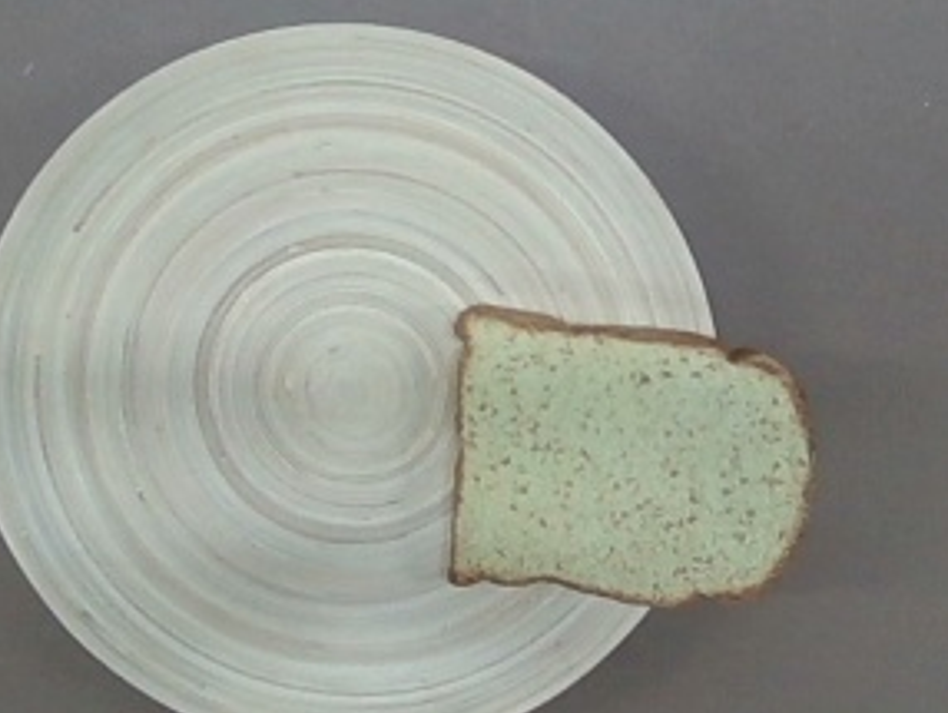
Is the bread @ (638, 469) narrower than a width of 7 cm? Format: JSON -> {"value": false}
Moving the bread toward the plate @ (233, 276): is that a move to the left or to the right in this view? Format: JSON -> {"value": "left"}
To place the bread at the plate @ (233, 276), would a person move it down or up in the picture? Format: JSON -> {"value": "up"}
